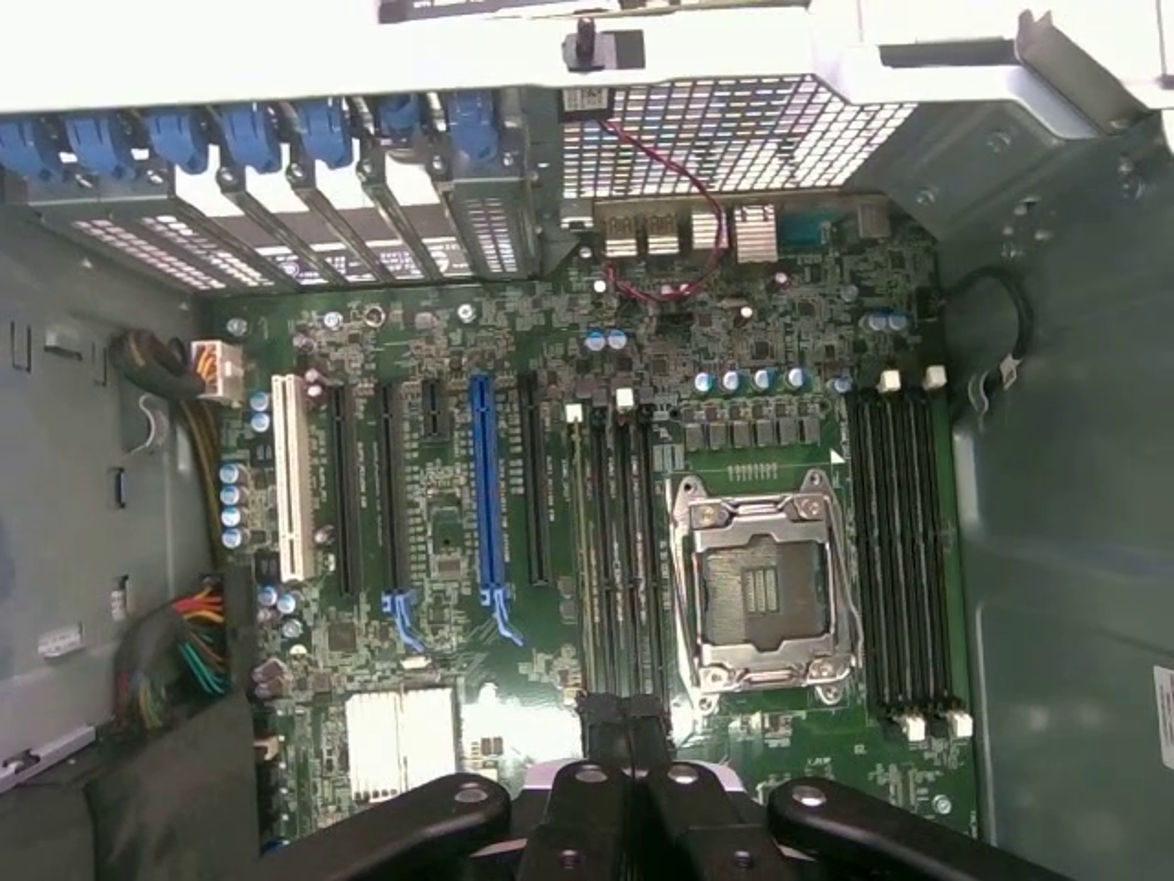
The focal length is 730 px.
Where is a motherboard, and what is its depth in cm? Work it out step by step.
Position in the image: (523, 496)
Opposite edges: (254, 575), (955, 523)
Apparent size = √((955 − 254)² + (575 − 523)²) = 703 px
True size ≈ 30.8 cm
Distance = focal length × true size / apparent size = 730 × 30.8 / 703 = 32.0 cm
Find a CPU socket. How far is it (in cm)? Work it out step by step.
Position in the image: (767, 619)
Opposite edges: (759, 496), (772, 687)
Apparent size = √((772 − 759)² + (687 − 496)²) = 191 px
True size ≈ 8.3 cm
Distance = focal length × true size / apparent size = 730 × 8.3 / 191 = 31.7 cm
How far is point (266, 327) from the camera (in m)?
0.316
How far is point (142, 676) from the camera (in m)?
0.241
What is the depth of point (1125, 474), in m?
0.225
